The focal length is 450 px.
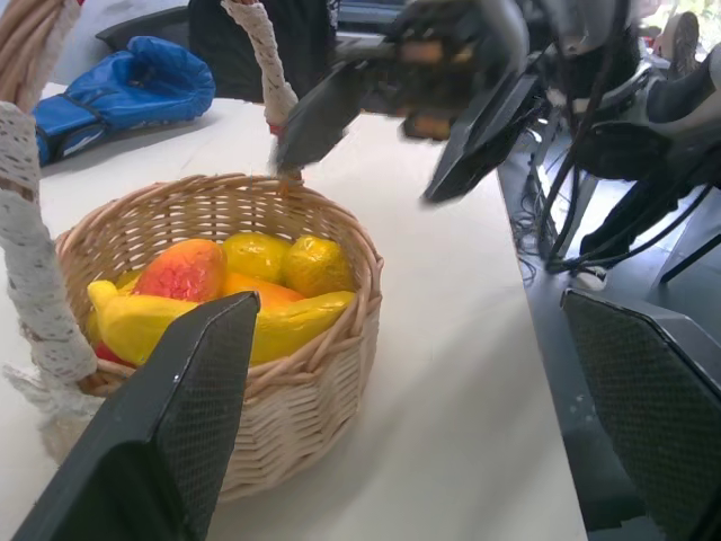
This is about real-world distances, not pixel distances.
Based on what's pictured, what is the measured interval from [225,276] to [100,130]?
0.418 m

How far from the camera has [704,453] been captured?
0.200ft

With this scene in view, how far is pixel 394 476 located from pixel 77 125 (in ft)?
1.775

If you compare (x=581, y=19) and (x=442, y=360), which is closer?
(x=581, y=19)

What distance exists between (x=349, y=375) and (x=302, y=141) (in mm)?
126

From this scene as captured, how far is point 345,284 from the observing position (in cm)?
27.7

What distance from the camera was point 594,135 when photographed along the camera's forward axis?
32.3 centimetres

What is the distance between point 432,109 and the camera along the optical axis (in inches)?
8.59

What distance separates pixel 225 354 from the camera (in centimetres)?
8.0

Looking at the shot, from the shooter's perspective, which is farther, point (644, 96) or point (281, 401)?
point (644, 96)

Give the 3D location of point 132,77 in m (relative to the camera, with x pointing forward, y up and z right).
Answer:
(0.617, 0.273, -0.319)

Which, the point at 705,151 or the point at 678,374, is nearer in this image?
the point at 678,374

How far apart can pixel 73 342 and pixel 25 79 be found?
0.274ft

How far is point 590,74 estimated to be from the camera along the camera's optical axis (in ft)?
0.899

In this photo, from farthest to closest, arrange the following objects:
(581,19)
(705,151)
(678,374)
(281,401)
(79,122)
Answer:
(79,122) > (705,151) > (581,19) > (281,401) > (678,374)

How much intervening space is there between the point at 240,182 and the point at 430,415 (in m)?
0.210

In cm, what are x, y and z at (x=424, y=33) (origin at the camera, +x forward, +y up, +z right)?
(19.5, 10.6, 2.9)

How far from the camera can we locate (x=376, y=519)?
0.235 meters

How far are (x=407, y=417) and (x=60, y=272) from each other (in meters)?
0.213

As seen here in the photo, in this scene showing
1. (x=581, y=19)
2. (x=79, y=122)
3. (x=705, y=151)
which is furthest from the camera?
(x=79, y=122)

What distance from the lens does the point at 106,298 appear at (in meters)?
0.212

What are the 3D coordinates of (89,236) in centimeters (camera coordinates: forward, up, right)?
(24.9, 2.0, -15.3)

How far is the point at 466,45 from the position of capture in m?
0.190
